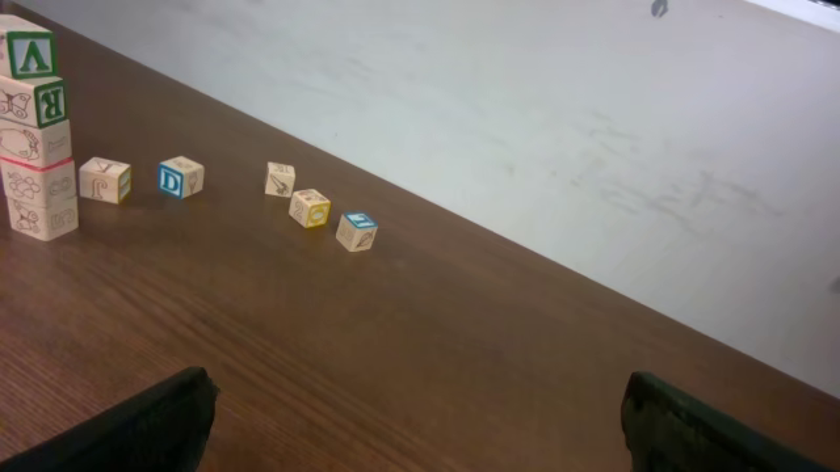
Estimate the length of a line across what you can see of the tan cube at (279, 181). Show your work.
Physical size ~ 3.7 cm
Opposite edges: (277, 196), (282, 164)
Size in pixels = sqrt((282 - 277)**2 + (196 - 164)**2) = 32 px
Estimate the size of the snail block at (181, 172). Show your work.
Physical size ~ 4.3 cm
Opposite edges: (181, 156), (181, 197)
Size in pixels = 197 - 156 = 41 px
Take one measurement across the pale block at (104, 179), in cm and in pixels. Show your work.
Physical size ~ 3.6 cm
Opposite edges: (100, 199), (109, 160)
Size in pixels = sqrt((109 - 100)**2 + (199 - 160)**2) = 40 px
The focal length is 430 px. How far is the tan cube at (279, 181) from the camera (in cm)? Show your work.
Depth = focal length * physical size / size in pixels = 430 * 3.7 / 32 = 49.7 cm
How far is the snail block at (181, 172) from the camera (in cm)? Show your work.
Depth = focal length * physical size / size in pixels = 430 * 4.3 / 41 = 45.1 cm
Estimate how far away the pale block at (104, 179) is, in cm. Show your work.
Depth = focal length * physical size / size in pixels = 430 * 3.6 / 40 = 38.7 cm
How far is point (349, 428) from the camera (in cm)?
28.1
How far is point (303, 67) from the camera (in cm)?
64.2
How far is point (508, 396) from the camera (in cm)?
35.5
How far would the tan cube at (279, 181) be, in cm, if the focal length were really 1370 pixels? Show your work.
Depth = focal length * physical size / size in pixels = 1370 * 3.7 / 32 = 158.4 cm
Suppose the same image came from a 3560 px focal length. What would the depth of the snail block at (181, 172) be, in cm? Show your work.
Depth = focal length * physical size / size in pixels = 3560 * 4.3 / 41 = 373.4 cm
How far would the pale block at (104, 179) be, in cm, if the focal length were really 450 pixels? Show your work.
Depth = focal length * physical size / size in pixels = 450 * 3.6 / 40 = 40.5 cm
